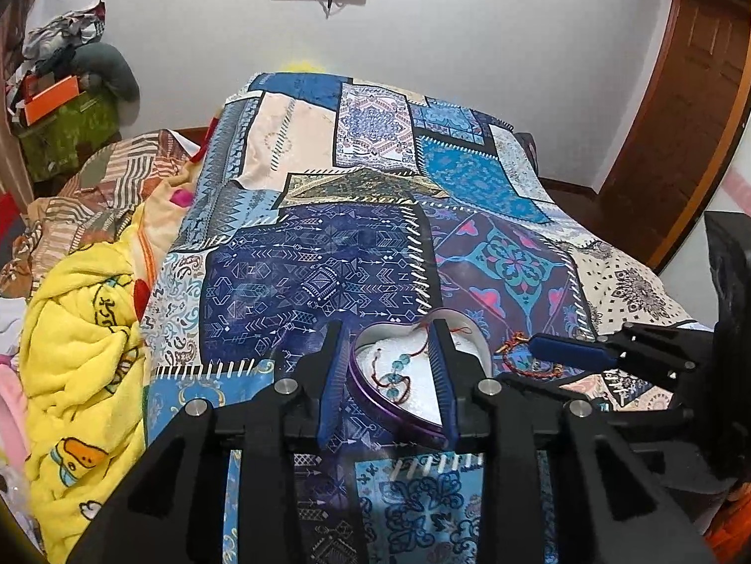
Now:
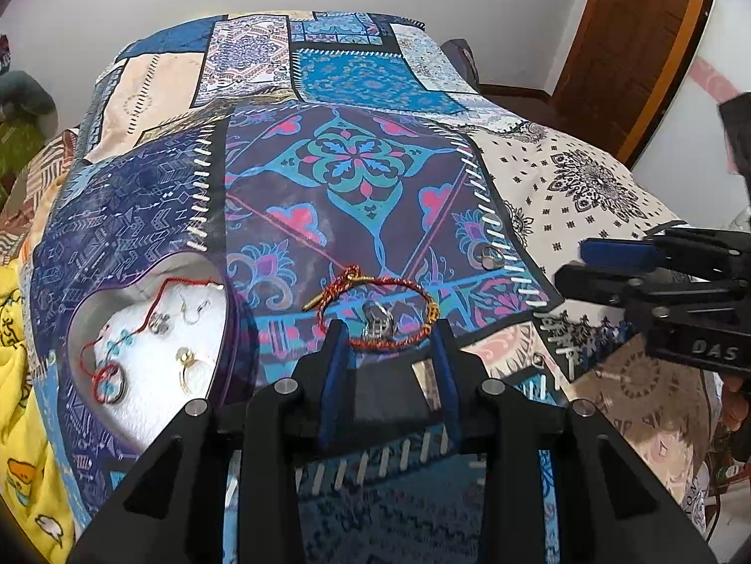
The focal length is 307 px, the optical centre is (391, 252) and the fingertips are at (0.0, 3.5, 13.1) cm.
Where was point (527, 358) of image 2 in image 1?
[599, 393]
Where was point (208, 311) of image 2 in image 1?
[460, 348]
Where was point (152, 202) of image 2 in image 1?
[374, 260]
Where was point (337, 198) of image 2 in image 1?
[510, 289]
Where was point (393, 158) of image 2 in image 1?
[534, 266]
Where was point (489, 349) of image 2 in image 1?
[583, 385]
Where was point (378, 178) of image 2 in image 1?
[529, 279]
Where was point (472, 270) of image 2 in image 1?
[571, 342]
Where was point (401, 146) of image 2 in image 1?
[536, 258]
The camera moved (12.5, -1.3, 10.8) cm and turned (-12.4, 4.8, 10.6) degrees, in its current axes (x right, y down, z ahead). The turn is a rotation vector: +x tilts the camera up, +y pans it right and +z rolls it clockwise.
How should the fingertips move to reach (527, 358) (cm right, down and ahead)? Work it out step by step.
Match in image 1: (599, 393)
Lens distortion: too large to triangulate
Estimated depth ≈ 15.5 cm
Right of the camera ≈ 7.8 cm
Down from the camera ≈ 6.0 cm
Offset = (right, down, depth) − fingertips = (7.8, 6.0, 15.5) − (0.0, 3.5, 13.1) = (7.8, 2.5, 2.4) cm
Would the fingertips close on that exact spot? no
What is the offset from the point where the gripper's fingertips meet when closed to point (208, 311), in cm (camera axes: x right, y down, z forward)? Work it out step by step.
Match in image 1: (460, 348)
Lens distortion: too large to triangulate
Estimated depth ≈ 11.8 cm
Right of the camera ≈ -8.2 cm
Down from the camera ≈ 2.6 cm
Offset = (right, down, depth) − fingertips = (-8.2, 2.6, 11.8) − (0.0, 3.5, 13.1) = (-8.2, -0.9, -1.3) cm
Would the fingertips close on that exact spot? no
